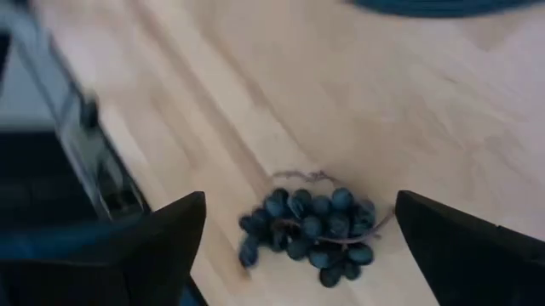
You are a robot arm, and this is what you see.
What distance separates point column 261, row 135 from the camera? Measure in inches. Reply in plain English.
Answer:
Point column 261, row 135 appears at a camera distance of 10.6 inches.
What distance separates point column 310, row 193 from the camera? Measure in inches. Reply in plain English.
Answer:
Point column 310, row 193 appears at a camera distance of 9.9 inches.
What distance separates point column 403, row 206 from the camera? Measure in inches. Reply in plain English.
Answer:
Point column 403, row 206 appears at a camera distance of 4.0 inches.
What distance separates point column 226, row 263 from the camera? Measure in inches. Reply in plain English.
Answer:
Point column 226, row 263 appears at a camera distance of 12.5 inches.
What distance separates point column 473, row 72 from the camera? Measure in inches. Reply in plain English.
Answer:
Point column 473, row 72 appears at a camera distance of 7.1 inches.
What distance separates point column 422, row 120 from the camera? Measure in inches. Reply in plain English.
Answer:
Point column 422, row 120 appears at a camera distance of 7.8 inches.
